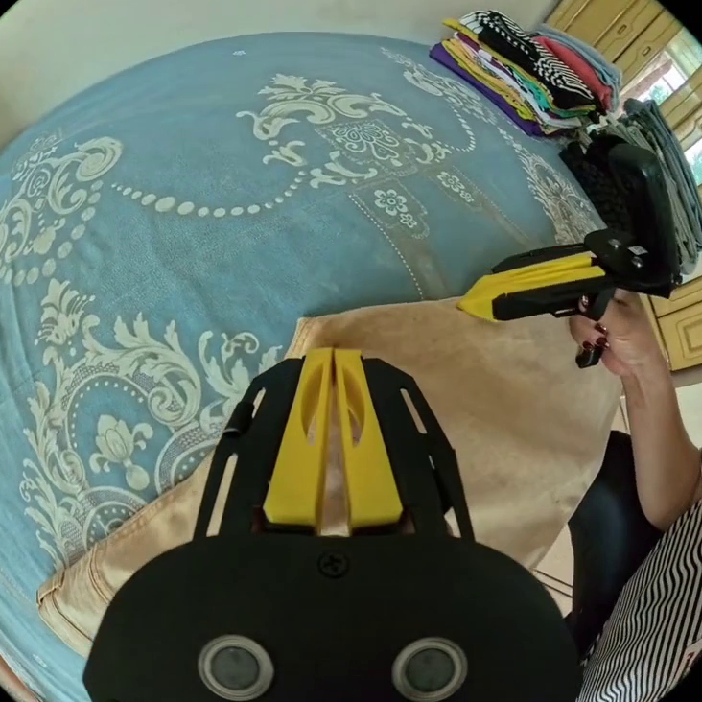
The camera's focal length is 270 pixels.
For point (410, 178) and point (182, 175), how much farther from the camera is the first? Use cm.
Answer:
9.4
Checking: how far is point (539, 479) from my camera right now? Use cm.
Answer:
26.1
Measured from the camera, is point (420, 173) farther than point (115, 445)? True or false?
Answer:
true
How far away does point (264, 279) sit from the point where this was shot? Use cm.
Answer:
25.3
